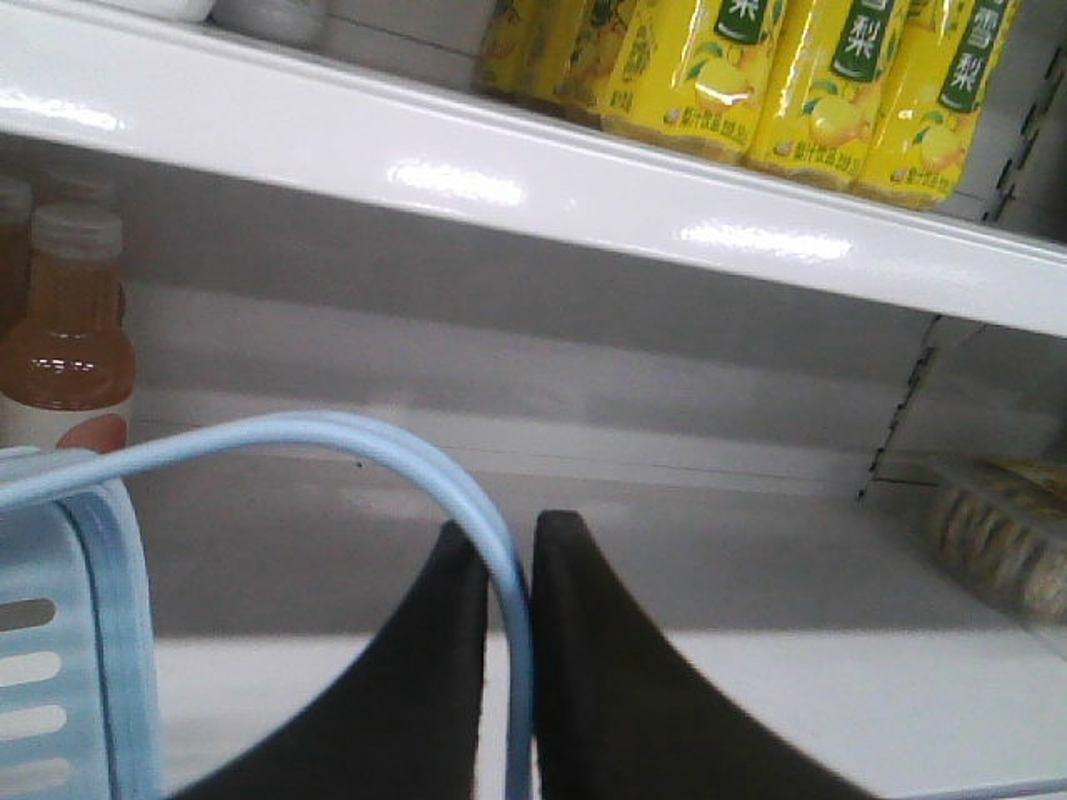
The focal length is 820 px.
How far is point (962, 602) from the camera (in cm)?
70.1
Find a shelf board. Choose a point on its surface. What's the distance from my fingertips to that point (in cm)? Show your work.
Where the fingertips would meet: at (518, 566), depth ≈ 12.0 cm
Shelf board: at (102, 79), depth ≈ 20.0 cm
Forward = object depth - fingertip depth = 20.0 - 12.0 = 8.0 cm
Right of the fingertips ≈ -10.1 cm
Down from the fingertips ≈ -9.9 cm
Straight-line distance = √(forward² + right² + down²) = √(8.0² + (-10.1)² + (-9.9)²) = 16.2 cm
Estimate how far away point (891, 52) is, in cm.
38.1
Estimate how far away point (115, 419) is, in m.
0.45
